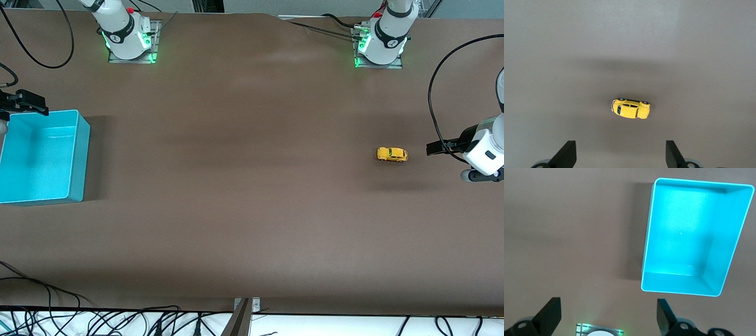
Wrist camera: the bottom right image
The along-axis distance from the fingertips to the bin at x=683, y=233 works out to 37.7 cm.
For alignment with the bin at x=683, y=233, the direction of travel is right.
